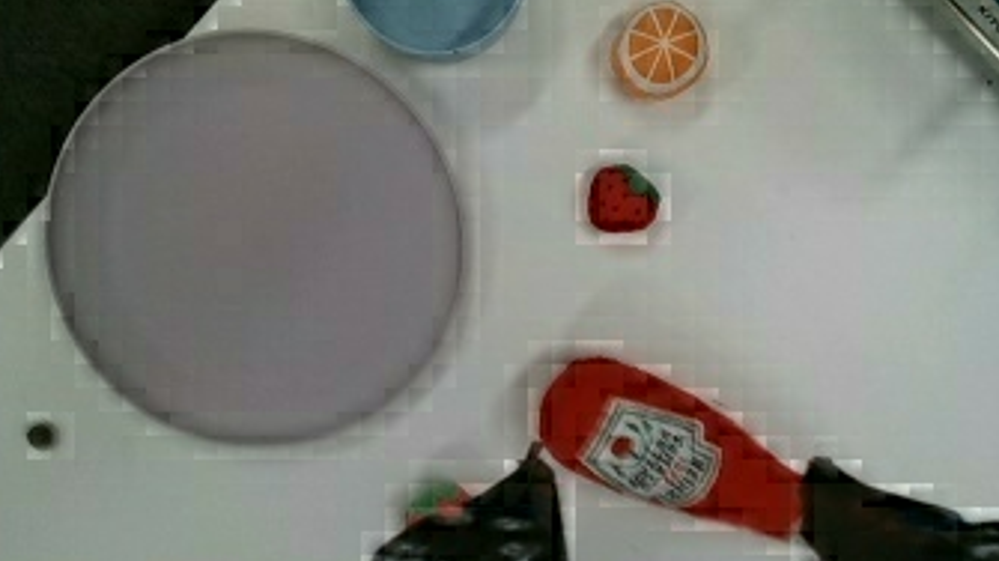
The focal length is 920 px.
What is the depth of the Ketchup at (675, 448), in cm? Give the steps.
Physical size ≈ 6.9 cm
Edge pixels: (657, 502), (693, 395)
Size in the image = sqrt((693 - 657)^2 + (502 - 395)^2) = 113 px
Depth = focal length * physical size / size in the image = 920 * 6.9 / 113 = 56.2 cm
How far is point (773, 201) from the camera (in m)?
0.598
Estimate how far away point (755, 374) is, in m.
0.595
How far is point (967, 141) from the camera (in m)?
0.602
